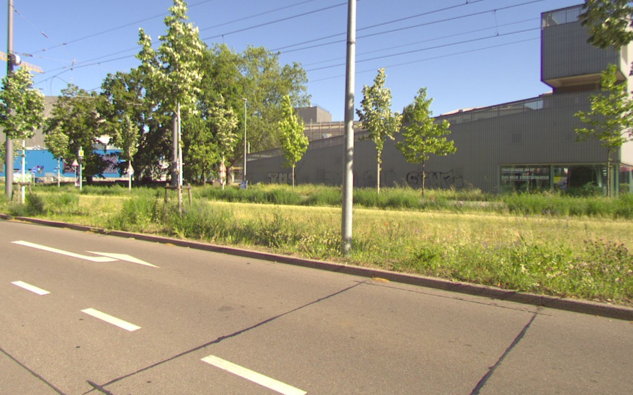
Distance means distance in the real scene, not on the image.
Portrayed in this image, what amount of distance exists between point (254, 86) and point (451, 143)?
3203 centimetres

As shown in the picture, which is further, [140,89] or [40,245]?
[140,89]

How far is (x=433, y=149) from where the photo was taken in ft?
109

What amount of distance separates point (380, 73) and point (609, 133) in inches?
600

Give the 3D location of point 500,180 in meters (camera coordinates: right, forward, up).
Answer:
(14.06, 36.14, 1.33)

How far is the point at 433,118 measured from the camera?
1350 inches

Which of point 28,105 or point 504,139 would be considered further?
point 504,139

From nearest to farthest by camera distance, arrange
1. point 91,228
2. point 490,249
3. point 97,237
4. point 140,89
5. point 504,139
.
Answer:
point 490,249
point 97,237
point 91,228
point 504,139
point 140,89

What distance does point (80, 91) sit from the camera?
5858 cm

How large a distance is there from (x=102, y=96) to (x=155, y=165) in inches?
500

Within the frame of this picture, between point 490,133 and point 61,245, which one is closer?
point 61,245

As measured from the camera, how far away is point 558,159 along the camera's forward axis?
33584mm

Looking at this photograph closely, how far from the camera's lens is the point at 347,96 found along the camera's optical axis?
23.7 ft

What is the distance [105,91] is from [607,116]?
5567 centimetres

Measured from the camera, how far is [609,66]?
91.6ft

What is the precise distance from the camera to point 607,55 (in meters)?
31.6

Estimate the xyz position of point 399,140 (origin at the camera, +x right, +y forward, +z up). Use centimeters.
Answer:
(741, 4113, 499)

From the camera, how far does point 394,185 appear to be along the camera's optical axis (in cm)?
4167

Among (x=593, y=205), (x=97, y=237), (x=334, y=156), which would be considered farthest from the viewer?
(x=334, y=156)

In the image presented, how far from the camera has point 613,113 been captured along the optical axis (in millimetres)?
26844

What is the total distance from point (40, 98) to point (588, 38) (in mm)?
18188

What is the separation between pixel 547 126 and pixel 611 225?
2517 cm

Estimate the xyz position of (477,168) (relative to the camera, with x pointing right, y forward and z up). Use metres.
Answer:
(12.66, 37.08, 2.33)
